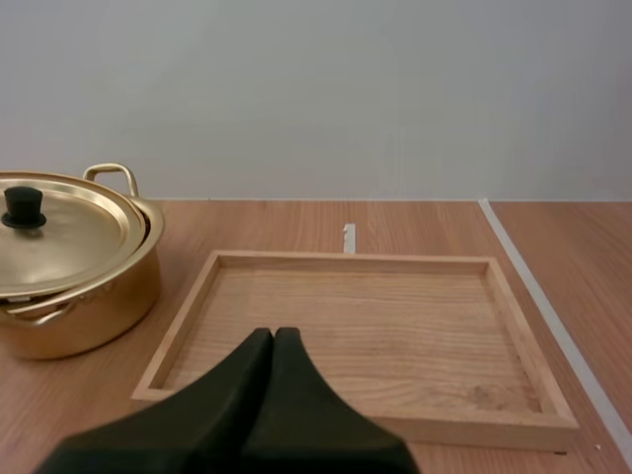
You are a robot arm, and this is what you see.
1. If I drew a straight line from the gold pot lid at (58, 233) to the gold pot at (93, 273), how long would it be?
approx. 2.5 inches
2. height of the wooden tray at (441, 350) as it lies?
approx. 0.8 inches
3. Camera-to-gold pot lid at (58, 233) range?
approx. 11.6 inches
